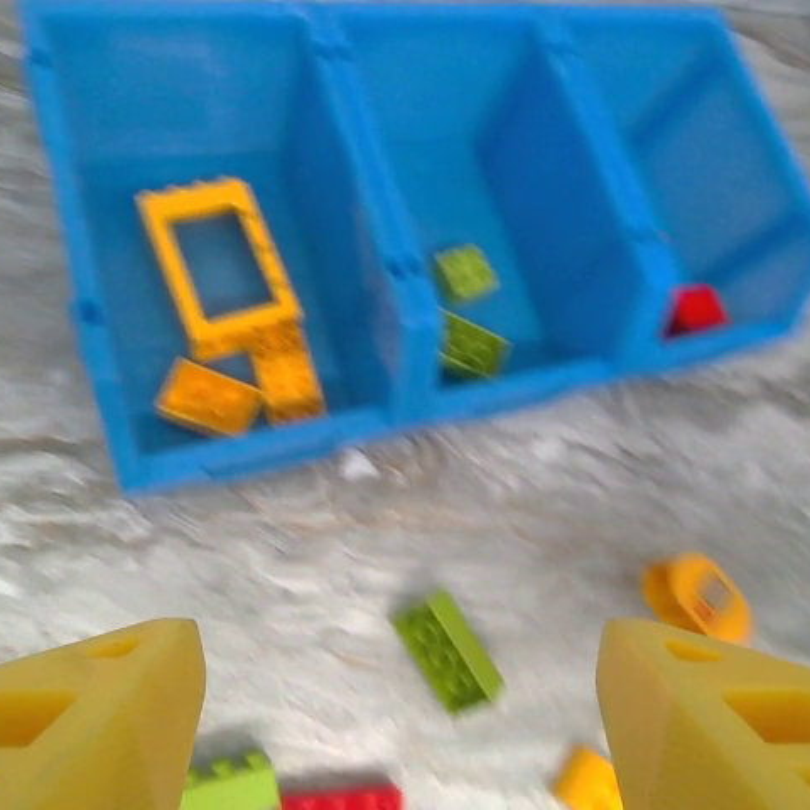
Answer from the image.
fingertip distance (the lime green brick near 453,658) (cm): 29
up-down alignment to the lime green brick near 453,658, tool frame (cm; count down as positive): 21
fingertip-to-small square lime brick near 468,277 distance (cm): 37
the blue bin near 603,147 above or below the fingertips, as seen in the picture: above
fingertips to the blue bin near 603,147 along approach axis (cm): 35
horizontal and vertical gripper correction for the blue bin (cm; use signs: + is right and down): [12, -4]
